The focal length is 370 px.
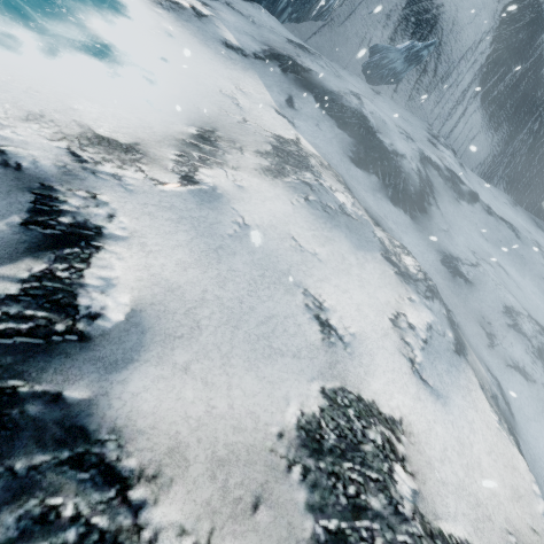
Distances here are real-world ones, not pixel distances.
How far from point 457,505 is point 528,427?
9.35 ft

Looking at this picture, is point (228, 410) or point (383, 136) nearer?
point (228, 410)

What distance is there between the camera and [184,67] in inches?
208

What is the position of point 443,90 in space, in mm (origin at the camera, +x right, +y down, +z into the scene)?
(5953, -6422, 13092)

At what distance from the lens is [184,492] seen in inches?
66.7

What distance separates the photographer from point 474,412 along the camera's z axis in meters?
3.43

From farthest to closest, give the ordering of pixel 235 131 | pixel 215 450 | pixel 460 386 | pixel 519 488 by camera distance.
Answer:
pixel 235 131, pixel 460 386, pixel 519 488, pixel 215 450

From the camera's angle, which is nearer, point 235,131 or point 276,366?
point 276,366

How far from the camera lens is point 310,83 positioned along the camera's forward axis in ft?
24.9

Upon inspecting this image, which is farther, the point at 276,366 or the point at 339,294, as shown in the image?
the point at 339,294

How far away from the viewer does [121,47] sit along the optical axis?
15.0ft

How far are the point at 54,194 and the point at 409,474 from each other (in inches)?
113

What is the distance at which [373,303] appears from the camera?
3.55 metres

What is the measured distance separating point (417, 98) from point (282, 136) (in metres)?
9.50

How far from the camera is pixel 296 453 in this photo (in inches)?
83.1

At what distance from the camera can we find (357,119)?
24.3 feet

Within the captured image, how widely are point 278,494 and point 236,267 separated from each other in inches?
59.6

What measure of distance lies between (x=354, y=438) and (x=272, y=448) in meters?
0.56

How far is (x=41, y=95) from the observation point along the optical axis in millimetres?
3051

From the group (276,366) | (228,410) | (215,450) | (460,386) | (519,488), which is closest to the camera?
(215,450)

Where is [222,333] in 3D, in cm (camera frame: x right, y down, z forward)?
(-34, 39, 241)

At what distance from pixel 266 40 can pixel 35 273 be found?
8.16 meters

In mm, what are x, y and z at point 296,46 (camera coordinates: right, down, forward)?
(592, -5634, 8869)
